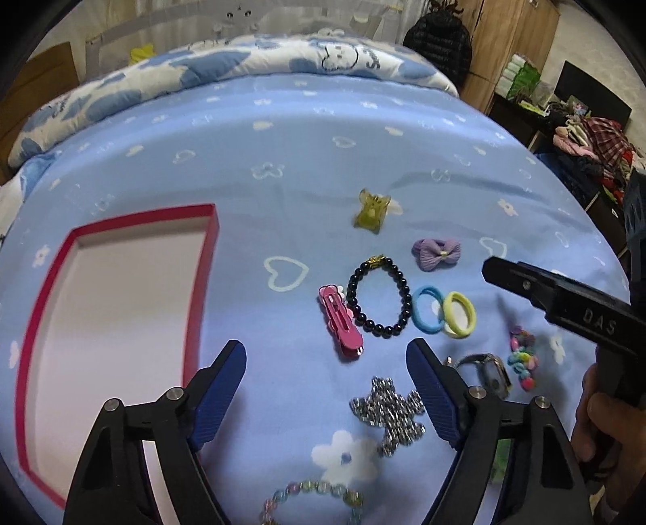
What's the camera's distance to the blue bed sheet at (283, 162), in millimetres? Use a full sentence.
The blue bed sheet at (283, 162) appears at a camera distance of 297 mm.
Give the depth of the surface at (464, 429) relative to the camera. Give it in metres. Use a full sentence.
The range from the camera to the surface at (464, 429) is 0.058 m.
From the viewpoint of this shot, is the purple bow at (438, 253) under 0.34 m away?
Yes.
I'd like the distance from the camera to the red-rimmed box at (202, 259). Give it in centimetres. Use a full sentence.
The red-rimmed box at (202, 259) is at a depth of 17.5 cm.
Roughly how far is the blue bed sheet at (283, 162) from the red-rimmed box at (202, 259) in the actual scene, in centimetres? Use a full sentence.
The estimated distance from the red-rimmed box at (202, 259) to the blue bed sheet at (283, 162) is 18.7 cm.
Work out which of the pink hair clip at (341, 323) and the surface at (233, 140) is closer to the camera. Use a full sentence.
Of the surface at (233, 140) and the pink hair clip at (341, 323), the one nearer the lens is the pink hair clip at (341, 323).
